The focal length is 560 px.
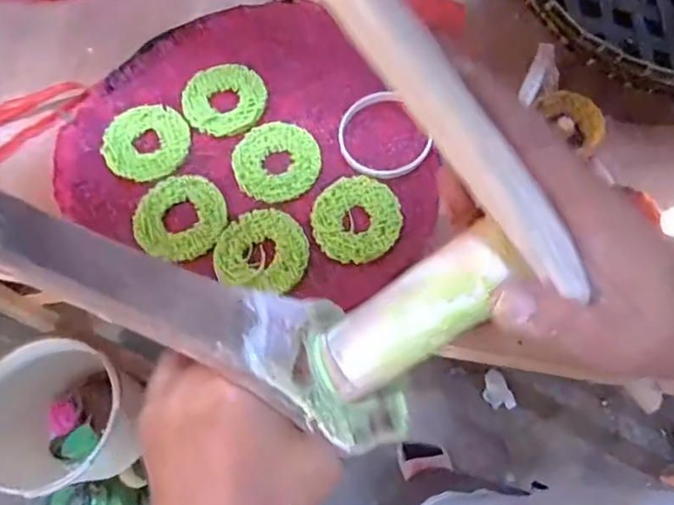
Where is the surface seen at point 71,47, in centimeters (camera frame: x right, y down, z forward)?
(-27.8, -21.8, 58.3)

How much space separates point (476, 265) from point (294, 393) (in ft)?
0.285

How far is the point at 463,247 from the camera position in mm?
220

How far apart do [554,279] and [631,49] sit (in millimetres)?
369

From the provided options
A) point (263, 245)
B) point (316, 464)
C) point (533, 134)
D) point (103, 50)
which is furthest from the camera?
point (103, 50)

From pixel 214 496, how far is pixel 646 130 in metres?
0.516

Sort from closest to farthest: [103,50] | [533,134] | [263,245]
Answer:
[533,134] → [263,245] → [103,50]

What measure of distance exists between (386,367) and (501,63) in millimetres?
404

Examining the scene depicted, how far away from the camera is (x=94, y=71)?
57.2 centimetres

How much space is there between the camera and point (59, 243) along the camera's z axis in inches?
6.71

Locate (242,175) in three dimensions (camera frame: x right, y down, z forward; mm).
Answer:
(-85, -71, 506)

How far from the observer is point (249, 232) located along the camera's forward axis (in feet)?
1.595

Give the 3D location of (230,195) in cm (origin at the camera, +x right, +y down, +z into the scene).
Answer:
(-9.5, -5.3, 50.0)

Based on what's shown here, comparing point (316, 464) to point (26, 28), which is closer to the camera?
point (316, 464)

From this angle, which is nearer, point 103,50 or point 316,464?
point 316,464

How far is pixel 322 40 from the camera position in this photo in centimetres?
55.0

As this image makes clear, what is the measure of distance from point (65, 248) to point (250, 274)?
0.298 metres

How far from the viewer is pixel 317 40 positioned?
0.552m

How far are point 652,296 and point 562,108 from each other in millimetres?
331

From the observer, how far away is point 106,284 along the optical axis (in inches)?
6.97

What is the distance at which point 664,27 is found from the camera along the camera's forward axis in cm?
47.7

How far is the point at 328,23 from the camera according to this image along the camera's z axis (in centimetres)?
55.4

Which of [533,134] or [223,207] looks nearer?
[533,134]
